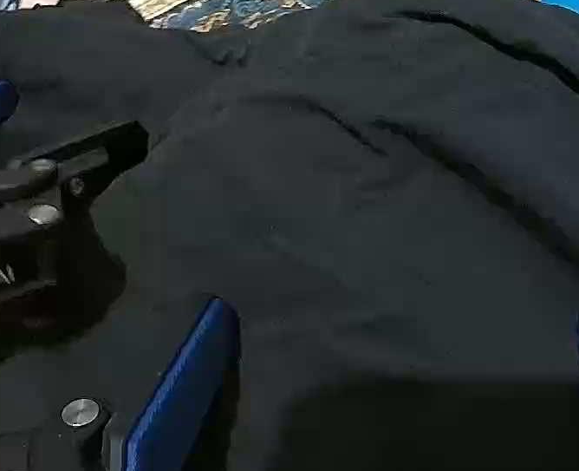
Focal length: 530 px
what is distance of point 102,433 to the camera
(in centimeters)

~7.6 centimeters

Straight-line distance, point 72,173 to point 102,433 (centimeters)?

~9.0 centimeters

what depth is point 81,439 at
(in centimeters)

~7.3 centimeters

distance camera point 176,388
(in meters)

~0.087 meters

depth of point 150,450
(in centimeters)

~7.7 centimeters

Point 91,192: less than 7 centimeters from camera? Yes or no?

No

